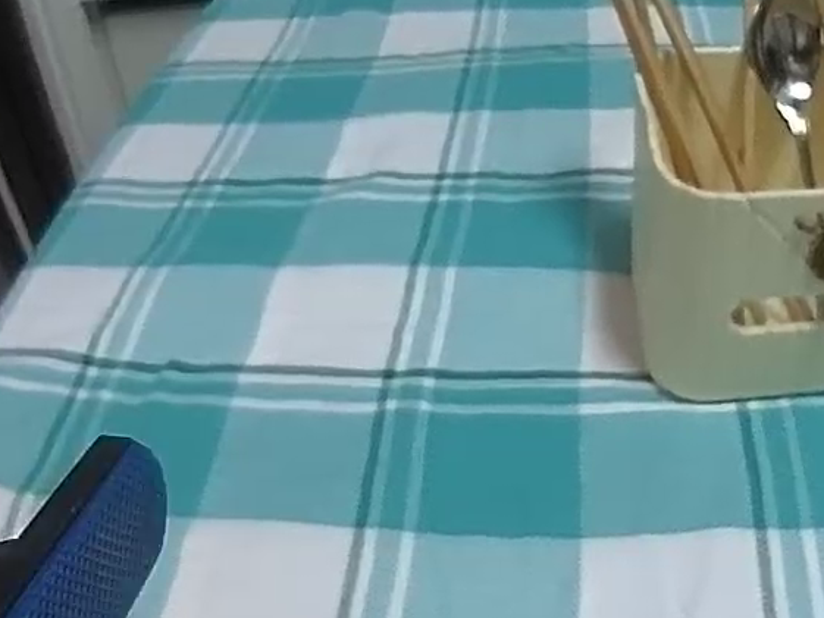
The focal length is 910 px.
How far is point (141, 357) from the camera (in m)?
0.459
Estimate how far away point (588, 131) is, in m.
0.626
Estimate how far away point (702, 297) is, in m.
0.388
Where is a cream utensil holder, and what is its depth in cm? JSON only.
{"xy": [785, 286], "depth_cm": 38.1}
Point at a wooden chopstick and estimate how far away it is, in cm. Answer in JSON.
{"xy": [638, 35], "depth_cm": 43.7}
